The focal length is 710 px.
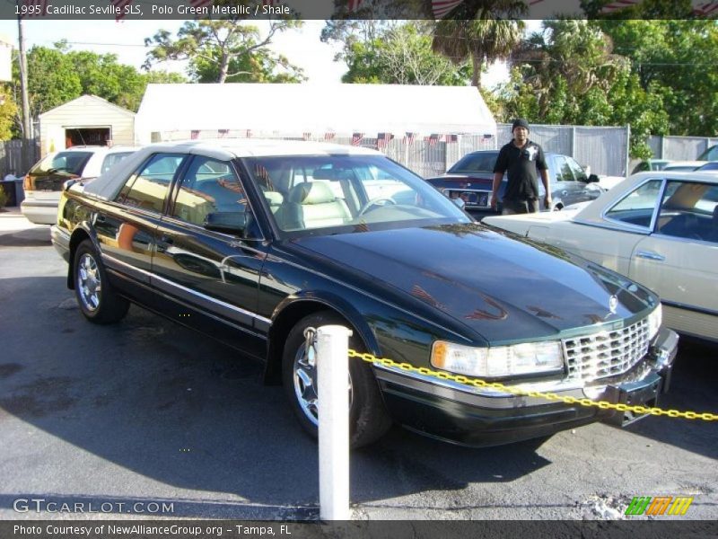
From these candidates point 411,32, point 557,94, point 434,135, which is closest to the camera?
point 434,135

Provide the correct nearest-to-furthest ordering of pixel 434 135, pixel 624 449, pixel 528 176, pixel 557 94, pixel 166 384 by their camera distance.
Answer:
pixel 624 449 < pixel 166 384 < pixel 528 176 < pixel 434 135 < pixel 557 94

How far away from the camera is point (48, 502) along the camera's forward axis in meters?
3.26

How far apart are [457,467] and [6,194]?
16.4 metres

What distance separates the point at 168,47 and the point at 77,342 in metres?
32.5

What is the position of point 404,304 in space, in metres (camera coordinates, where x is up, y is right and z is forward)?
(-0.16, 0.22, 3.36)

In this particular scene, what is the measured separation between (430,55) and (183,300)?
30796mm

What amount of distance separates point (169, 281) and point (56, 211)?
23.4 feet

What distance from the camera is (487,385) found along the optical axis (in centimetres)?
311

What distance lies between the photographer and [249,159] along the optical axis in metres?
4.57

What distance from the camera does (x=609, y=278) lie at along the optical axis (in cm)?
408

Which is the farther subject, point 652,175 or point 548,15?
point 548,15

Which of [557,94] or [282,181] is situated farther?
[557,94]

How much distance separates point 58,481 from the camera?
347cm

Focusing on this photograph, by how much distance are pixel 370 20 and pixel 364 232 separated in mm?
36059

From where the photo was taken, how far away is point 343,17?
3931 cm

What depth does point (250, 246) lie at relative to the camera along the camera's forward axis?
4152 mm

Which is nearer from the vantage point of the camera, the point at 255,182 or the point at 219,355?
the point at 255,182

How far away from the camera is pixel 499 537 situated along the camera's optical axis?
9.96 feet

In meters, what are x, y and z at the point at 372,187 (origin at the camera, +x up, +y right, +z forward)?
(0.56, 0.10, 4.84)

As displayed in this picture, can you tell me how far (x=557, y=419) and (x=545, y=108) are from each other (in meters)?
25.3

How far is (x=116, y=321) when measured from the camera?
6141mm

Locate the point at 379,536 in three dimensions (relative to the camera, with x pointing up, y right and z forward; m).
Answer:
(-1.14, 0.09, 3.02)
